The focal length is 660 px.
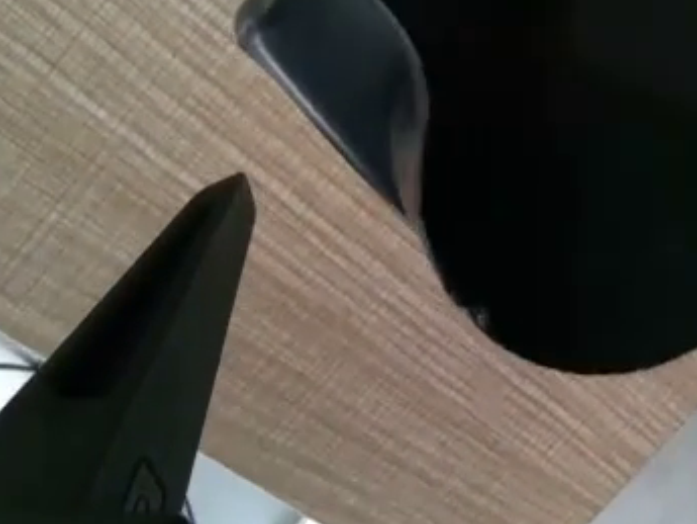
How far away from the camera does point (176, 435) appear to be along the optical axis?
9.5 centimetres

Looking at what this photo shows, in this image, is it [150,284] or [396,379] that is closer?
[150,284]

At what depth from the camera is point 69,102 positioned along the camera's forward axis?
7.21 inches

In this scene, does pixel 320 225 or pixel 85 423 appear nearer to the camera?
pixel 85 423

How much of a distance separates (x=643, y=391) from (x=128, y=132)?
17.9cm

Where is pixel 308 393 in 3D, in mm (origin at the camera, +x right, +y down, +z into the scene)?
(-11, 40, 212)

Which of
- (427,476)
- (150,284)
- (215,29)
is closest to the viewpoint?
(150,284)

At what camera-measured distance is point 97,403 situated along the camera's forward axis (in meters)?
0.081

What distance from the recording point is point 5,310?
0.652ft

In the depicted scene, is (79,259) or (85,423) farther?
(79,259)

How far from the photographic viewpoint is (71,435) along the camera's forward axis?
7.7 centimetres

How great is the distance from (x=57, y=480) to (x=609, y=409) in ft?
0.614

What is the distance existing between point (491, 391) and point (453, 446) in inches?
0.89

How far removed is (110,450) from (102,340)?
0.061ft

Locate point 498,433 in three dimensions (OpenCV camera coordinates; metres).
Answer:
(0.050, 0.057, 0.219)

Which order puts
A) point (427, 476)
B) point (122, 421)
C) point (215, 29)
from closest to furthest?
point (122, 421) → point (215, 29) → point (427, 476)

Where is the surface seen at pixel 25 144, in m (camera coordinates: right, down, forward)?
(-0.082, -0.031, 0.186)

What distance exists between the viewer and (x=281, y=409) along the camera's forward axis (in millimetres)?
213

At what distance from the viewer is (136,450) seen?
0.082 metres

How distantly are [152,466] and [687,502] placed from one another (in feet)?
4.360

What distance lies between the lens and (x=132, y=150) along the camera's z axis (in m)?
0.188

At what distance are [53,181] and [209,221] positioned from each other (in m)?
0.093

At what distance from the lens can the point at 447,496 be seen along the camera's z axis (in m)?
0.225
